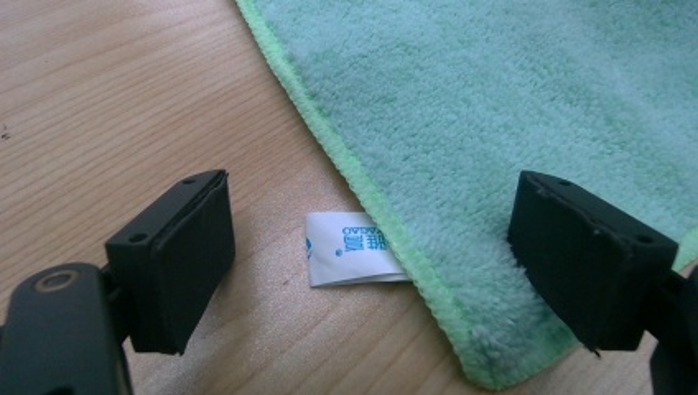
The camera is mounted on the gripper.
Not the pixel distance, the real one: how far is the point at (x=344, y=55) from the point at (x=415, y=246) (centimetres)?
7.0 centimetres
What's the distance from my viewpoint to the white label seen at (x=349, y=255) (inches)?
3.6 inches
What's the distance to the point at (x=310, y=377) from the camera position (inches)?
3.5 inches
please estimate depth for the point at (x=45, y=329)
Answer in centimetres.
5.2 centimetres
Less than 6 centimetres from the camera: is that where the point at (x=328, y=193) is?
Nope
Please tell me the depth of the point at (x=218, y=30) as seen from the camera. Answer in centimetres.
13.9 centimetres
